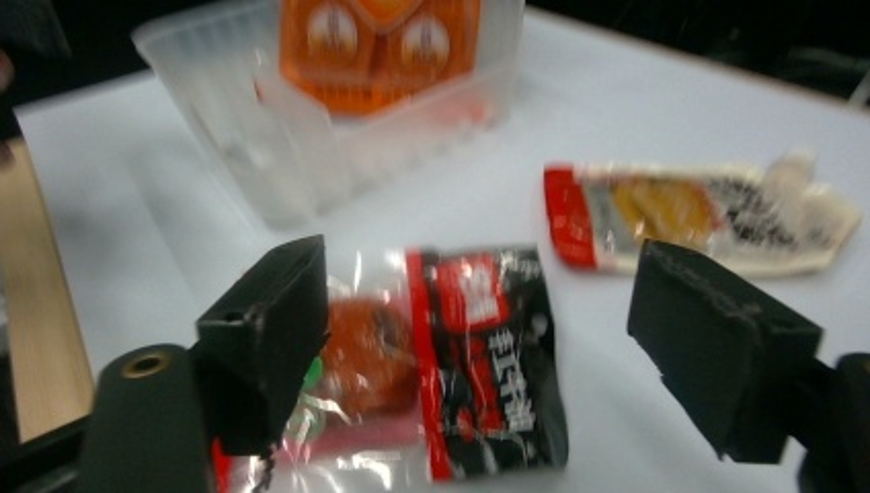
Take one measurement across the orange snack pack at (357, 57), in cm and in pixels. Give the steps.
Actual size ~ 14.7 cm
Opposite edges: (280, 57), (475, 57)
Apparent size = 475 - 280 = 195 px
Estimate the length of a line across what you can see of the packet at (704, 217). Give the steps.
Actual size ~ 16.4 cm
Opposite edges: (551, 227), (856, 209)
Apparent size = sqrt((856 - 551)**2 + (227 - 209)**2) = 306 px
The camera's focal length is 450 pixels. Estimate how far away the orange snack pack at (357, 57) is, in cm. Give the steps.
Distance from the camera = focal length * actual size / apparent size = 450 * 14.7 / 195 = 33.9 cm
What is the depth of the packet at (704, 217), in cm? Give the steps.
Distance from the camera = focal length * actual size / apparent size = 450 * 16.4 / 306 = 24.1 cm
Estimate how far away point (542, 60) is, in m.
0.429
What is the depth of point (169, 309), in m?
0.242
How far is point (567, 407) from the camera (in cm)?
19.0
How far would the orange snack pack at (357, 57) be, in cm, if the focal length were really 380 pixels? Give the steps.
Distance from the camera = focal length * actual size / apparent size = 380 * 14.7 / 195 = 28.6 cm
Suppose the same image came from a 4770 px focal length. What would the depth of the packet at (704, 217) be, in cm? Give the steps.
Distance from the camera = focal length * actual size / apparent size = 4770 * 16.4 / 306 = 255.6 cm
